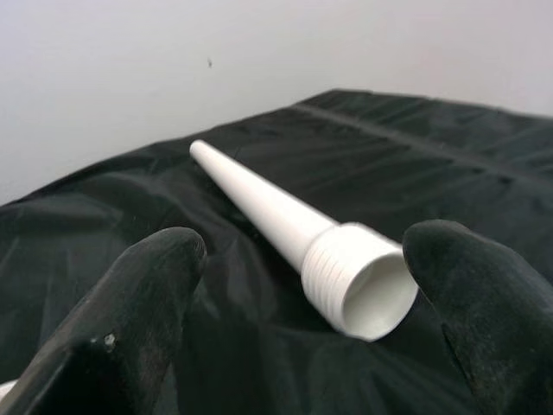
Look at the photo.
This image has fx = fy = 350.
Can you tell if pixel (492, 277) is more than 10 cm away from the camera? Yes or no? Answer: no
